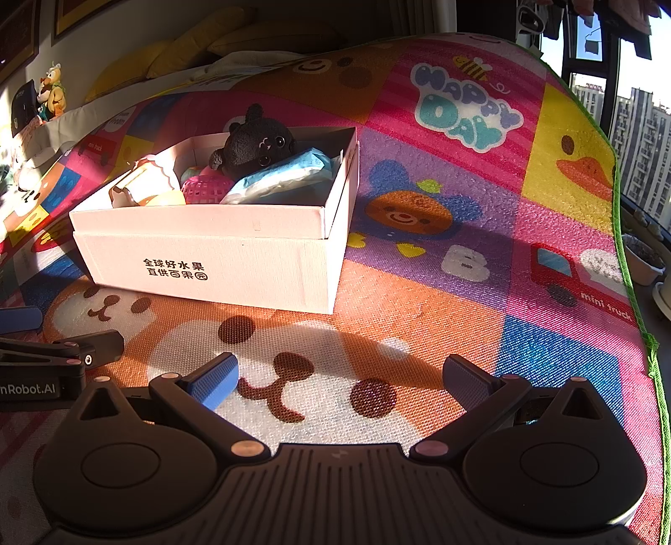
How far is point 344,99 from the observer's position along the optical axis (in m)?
0.313

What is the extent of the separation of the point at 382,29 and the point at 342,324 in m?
1.064

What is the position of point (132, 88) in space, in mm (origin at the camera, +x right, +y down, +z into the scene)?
(-765, -714, 795)

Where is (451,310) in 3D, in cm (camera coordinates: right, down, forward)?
(6.9, 1.7, 18.5)

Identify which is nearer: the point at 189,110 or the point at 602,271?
the point at 602,271

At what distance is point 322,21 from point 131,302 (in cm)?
104.9

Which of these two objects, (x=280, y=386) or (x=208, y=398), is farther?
(x=280, y=386)

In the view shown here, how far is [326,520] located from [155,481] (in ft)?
0.103

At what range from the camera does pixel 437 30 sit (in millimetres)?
487

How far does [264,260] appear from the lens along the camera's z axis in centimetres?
15.7

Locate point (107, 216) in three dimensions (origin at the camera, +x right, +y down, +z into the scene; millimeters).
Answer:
(-149, -42, 156)

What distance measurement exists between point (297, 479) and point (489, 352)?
5.68 inches

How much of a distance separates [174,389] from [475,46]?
19.17 inches

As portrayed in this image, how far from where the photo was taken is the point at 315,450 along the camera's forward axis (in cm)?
5.6

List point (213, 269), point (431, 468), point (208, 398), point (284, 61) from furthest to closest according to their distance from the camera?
point (284, 61), point (213, 269), point (208, 398), point (431, 468)

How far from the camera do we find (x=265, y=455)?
0.056 metres

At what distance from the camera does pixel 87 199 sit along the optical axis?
17.3 cm

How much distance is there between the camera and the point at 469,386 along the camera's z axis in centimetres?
10.1

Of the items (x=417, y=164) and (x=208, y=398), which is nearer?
(x=208, y=398)

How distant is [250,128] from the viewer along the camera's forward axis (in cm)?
23.9

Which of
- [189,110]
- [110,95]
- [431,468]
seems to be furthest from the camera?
[110,95]

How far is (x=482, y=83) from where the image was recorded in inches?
11.76

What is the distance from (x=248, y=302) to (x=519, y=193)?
0.304 meters
